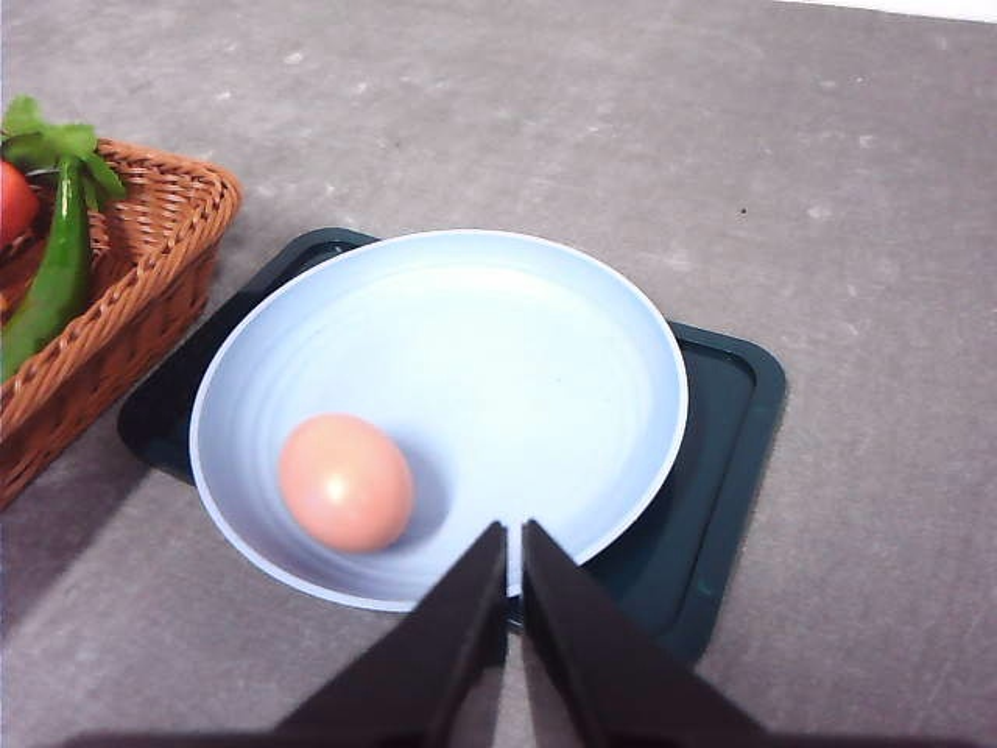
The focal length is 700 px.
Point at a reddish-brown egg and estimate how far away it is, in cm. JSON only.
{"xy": [346, 482], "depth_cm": 24.1}
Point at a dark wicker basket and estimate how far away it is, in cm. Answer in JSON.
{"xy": [142, 298], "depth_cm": 29.0}
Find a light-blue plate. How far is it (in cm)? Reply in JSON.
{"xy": [514, 359], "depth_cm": 32.3}
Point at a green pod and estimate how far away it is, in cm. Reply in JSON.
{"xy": [55, 273], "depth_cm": 32.9}
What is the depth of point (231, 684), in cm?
24.4
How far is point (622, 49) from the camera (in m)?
0.53
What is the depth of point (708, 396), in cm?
30.9
